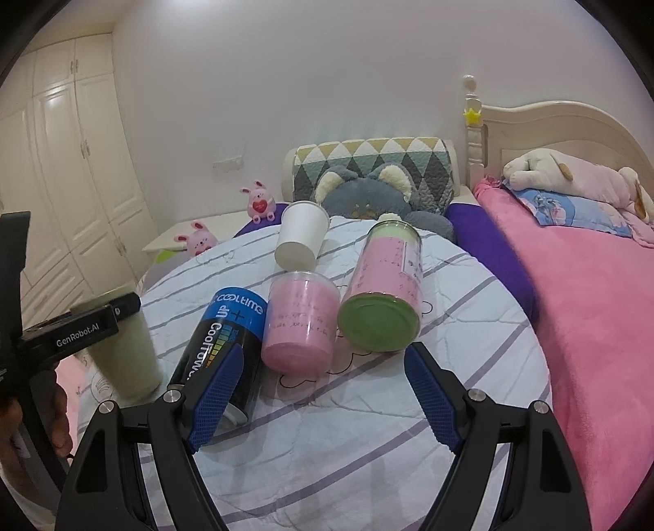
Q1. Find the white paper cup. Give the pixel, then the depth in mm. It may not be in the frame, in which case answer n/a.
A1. (301,238), 307 millimetres

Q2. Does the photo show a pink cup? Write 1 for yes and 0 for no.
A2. 1

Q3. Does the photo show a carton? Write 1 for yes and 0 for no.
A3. 0

